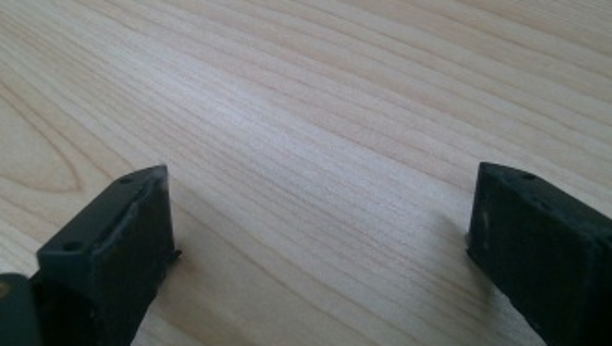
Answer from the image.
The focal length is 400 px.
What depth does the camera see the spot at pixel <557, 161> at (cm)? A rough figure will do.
Around 12 cm.

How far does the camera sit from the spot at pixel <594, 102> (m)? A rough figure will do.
It's roughly 0.13 m from the lens.

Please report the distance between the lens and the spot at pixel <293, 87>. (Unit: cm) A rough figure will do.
I'd say 13 cm.

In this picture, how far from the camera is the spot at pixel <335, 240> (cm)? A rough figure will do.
The spot at pixel <335, 240> sits about 10 cm away.

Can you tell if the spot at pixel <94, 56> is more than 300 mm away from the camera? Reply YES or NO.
NO.

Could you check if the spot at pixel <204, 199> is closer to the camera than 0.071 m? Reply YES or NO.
NO.

